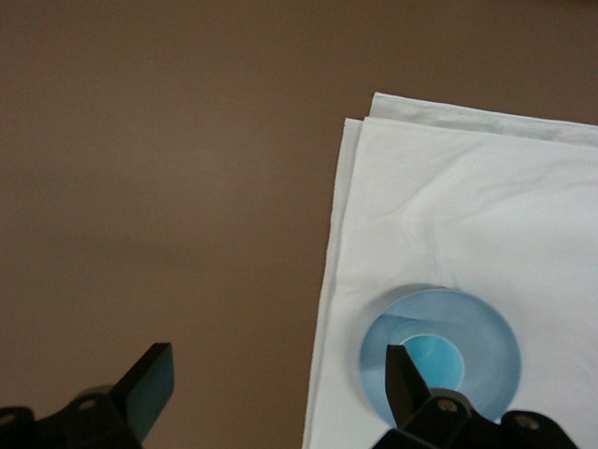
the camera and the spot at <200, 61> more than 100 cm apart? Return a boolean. False
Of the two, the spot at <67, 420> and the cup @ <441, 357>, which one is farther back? The cup @ <441, 357>
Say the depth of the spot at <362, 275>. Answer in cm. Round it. About 46 cm
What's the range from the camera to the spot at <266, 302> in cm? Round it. About 48 cm
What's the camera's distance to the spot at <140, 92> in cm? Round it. About 47 cm
